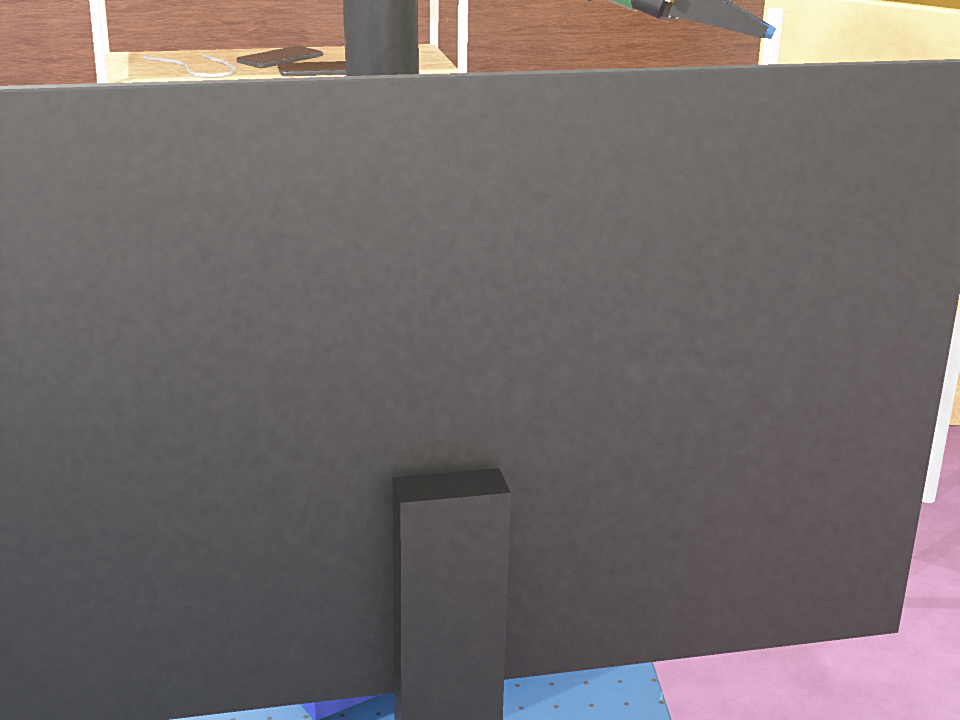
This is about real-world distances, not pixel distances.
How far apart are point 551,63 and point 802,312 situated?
314.4 centimetres

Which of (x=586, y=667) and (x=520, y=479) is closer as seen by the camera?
(x=520, y=479)

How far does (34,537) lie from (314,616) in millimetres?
147

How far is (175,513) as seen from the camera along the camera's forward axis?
26.41 inches

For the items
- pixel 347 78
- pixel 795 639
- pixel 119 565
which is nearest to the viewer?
pixel 347 78

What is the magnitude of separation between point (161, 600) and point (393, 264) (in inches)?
8.29

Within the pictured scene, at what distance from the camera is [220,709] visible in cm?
72.5

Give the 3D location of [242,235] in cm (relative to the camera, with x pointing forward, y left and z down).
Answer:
(61.9, 10.7, -5.6)

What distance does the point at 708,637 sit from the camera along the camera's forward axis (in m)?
0.775

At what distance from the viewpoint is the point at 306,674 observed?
0.728 metres

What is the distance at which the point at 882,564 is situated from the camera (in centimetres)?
78.0

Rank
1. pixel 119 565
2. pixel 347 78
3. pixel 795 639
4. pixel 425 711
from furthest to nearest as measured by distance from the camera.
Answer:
pixel 795 639
pixel 425 711
pixel 119 565
pixel 347 78

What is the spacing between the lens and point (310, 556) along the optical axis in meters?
0.697

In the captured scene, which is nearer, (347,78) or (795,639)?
(347,78)

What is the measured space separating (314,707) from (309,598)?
0.255 meters

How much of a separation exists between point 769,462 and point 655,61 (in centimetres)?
321.8

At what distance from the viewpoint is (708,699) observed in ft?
6.322

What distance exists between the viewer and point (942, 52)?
216.3 cm

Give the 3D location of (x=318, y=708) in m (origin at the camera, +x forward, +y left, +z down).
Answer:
(0.935, 0.110, 0.238)

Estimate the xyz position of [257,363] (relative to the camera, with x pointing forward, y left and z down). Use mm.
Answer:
(647, 105, 2)

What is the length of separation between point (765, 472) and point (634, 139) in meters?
0.206

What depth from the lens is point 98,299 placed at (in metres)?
0.617
